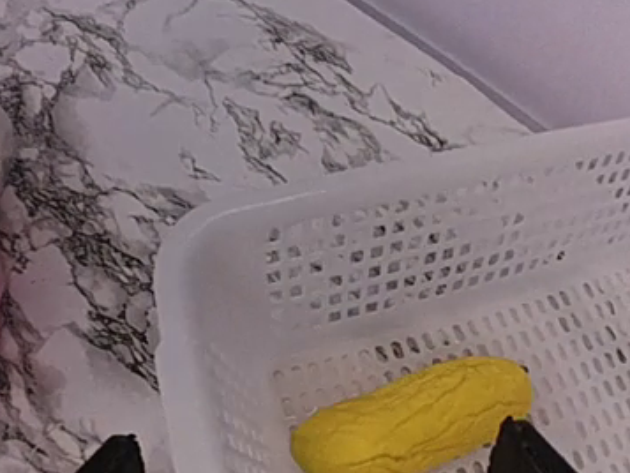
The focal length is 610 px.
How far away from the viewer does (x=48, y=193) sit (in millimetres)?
374

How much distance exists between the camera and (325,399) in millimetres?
315

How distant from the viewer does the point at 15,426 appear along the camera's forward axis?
294mm

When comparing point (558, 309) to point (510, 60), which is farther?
point (510, 60)

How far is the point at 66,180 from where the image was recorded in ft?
1.248

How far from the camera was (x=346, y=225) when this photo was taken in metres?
0.278

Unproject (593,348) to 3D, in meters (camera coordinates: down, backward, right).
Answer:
(0.072, -0.342, 0.169)

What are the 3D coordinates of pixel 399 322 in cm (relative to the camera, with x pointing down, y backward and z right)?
(4.8, -33.9, 4.7)

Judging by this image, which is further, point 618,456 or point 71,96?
point 71,96

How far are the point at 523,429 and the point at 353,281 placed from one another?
0.217 m

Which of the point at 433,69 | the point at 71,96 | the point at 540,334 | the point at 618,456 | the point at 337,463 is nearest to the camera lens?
the point at 337,463

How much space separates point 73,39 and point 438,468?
1.358ft

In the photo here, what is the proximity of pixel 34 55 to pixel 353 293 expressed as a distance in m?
0.327

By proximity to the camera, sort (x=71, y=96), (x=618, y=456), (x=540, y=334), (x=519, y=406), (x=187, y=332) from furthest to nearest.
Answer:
1. (x=71, y=96)
2. (x=540, y=334)
3. (x=618, y=456)
4. (x=519, y=406)
5. (x=187, y=332)

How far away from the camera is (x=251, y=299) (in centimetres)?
28.3

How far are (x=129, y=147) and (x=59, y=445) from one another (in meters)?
0.204

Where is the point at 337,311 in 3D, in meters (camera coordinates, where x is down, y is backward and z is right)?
(0.040, -0.320, 0.012)

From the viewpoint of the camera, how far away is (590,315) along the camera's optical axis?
354 mm

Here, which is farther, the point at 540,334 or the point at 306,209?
the point at 540,334

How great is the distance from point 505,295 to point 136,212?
0.765 feet

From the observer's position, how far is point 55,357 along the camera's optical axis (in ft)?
1.043

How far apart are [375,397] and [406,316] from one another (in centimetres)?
7.4

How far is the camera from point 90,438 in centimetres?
29.6
